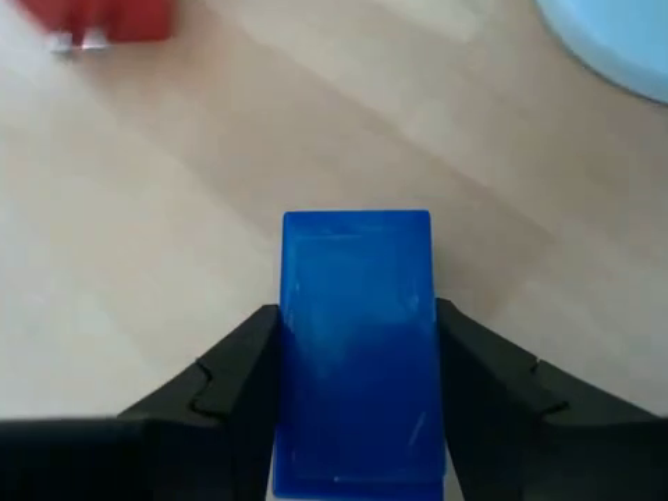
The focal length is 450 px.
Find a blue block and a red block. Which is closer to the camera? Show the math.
Blue block: at (359, 451), depth: about 9.0 cm
Red block: at (130, 20), depth: about 14.5 cm
Compare the depths: 9.0 < 14.5
Closer: blue block
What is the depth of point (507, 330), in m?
0.11
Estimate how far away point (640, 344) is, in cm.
10.7
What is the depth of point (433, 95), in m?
0.13
